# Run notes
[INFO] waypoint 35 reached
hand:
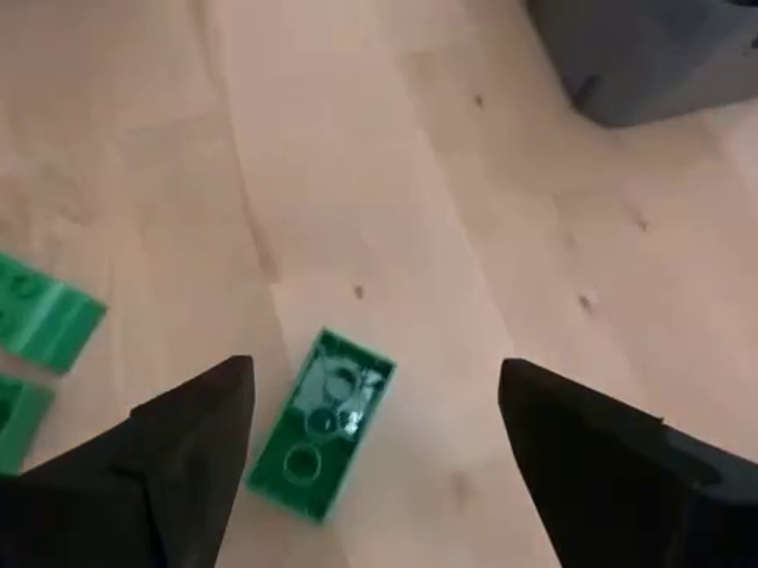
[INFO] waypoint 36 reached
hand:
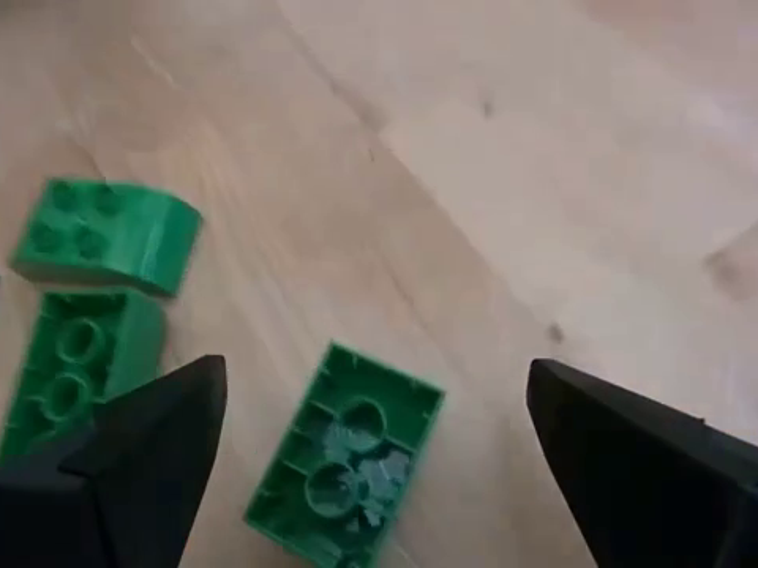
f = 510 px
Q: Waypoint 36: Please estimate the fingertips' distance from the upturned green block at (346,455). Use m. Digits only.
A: 0.027
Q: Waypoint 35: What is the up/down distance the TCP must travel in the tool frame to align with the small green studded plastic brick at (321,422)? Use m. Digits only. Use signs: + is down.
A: 0.059
